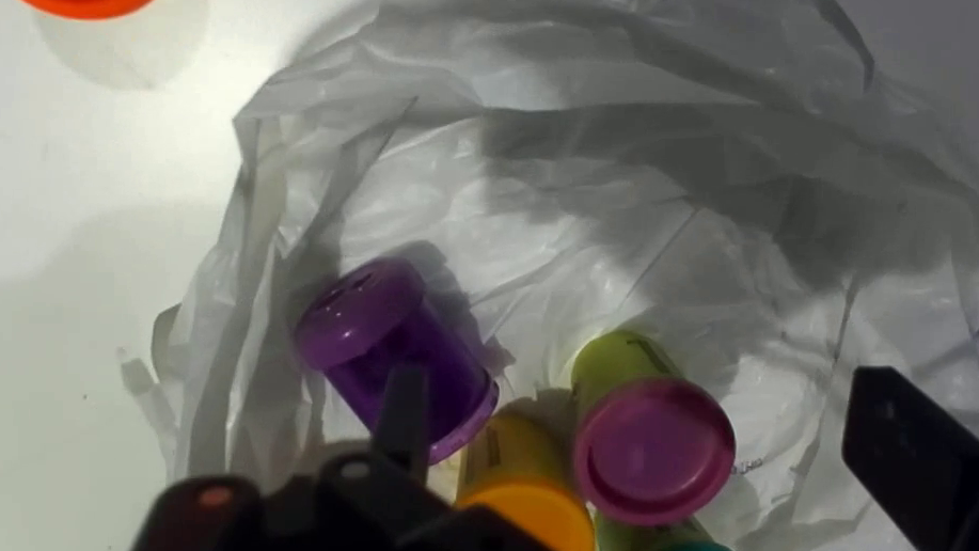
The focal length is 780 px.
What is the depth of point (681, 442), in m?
0.243
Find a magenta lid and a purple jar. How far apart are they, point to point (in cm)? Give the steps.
Magenta lid: pixel (656, 453), depth ≈ 24.4 cm
Purple jar: pixel (405, 345), depth ≈ 24.3 cm
Gap in the image plane ≈ 8.5 cm
Depth gap = 24.4 − 24.3 = 0.1 cm
Total distance = √(gap in the image plane² + depth gap²) = √(8.5² + 0.1²) = 8.5 cm
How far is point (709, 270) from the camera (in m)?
0.275
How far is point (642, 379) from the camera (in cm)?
24.1
